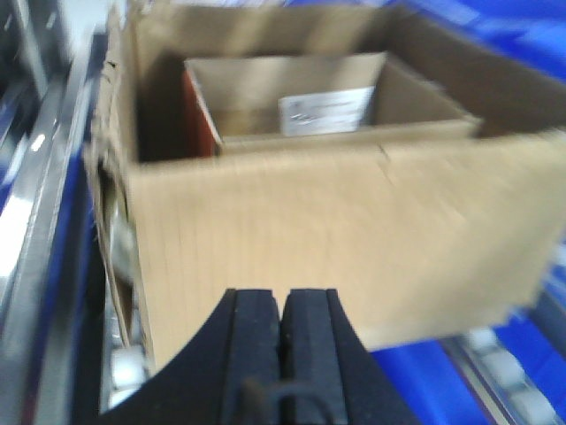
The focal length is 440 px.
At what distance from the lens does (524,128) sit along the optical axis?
36.5cm

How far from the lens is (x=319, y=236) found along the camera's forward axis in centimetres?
27.1

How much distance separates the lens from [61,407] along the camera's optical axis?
11.30 inches

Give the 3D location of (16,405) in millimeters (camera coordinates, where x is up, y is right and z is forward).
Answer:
(-139, -167, 287)

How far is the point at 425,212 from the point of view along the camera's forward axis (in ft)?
0.909

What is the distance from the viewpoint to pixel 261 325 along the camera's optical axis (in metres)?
0.090

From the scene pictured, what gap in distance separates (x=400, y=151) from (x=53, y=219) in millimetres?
345

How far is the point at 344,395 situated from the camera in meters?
0.072

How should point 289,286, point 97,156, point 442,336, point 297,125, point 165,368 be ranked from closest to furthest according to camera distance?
point 165,368 < point 97,156 < point 289,286 < point 442,336 < point 297,125

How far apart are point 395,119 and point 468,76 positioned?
0.076 metres

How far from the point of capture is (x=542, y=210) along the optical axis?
11.48 inches

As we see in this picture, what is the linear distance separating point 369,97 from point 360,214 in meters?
0.235

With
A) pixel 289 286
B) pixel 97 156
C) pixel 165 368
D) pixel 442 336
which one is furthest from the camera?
pixel 442 336

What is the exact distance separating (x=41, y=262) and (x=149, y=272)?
0.198 metres

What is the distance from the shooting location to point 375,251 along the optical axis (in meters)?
0.290

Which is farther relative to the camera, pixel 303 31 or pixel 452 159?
pixel 303 31

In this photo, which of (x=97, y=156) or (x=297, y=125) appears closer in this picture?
(x=97, y=156)

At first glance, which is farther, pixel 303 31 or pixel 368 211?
pixel 303 31

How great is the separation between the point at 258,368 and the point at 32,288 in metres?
0.346

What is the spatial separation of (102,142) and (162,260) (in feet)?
0.240

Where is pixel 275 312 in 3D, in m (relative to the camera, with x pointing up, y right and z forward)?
(-0.026, 0.001, 0.096)

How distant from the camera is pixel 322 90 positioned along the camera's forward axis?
438 mm

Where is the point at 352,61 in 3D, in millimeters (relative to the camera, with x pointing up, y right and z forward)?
(137, 83, 456)
